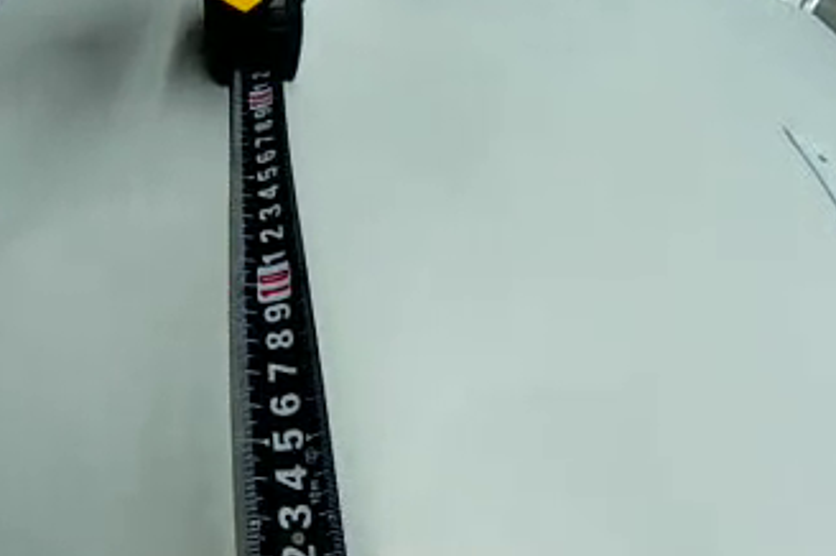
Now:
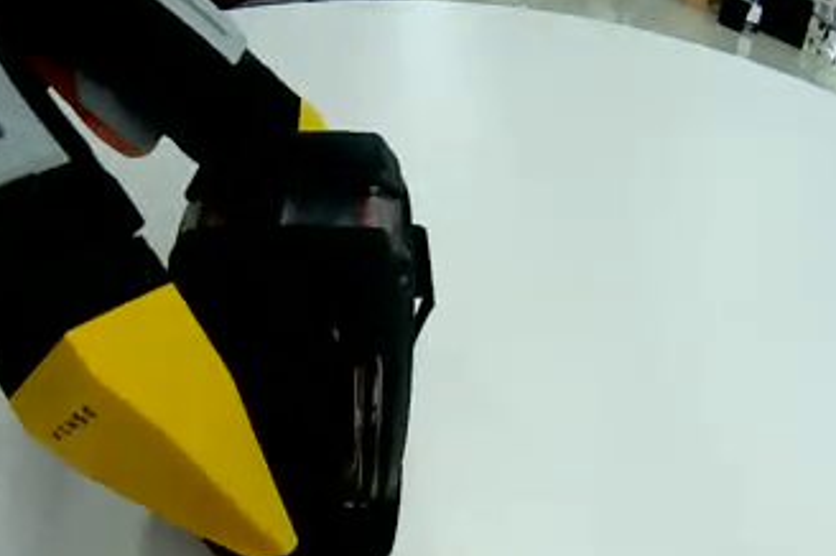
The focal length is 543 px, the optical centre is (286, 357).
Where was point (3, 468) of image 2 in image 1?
[66, 93]
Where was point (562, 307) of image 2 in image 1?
[398, 5]
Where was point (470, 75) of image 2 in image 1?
out of view
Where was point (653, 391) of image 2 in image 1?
[458, 33]
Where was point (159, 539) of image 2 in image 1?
[174, 91]
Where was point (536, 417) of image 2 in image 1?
[383, 37]
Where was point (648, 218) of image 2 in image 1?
out of view
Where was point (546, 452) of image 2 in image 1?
[390, 48]
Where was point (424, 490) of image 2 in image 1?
[321, 59]
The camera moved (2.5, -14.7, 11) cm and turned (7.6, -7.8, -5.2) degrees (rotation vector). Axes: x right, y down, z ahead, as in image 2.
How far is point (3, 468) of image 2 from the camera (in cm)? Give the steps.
Same point in image 1: (66, 93)
Lens distortion: too large to triangulate
Estimated depth ≈ 15.8 cm
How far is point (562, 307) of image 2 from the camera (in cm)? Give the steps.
Same point in image 1: (398, 5)
Lens distortion: too large to triangulate
Estimated depth ≈ 17.2 cm
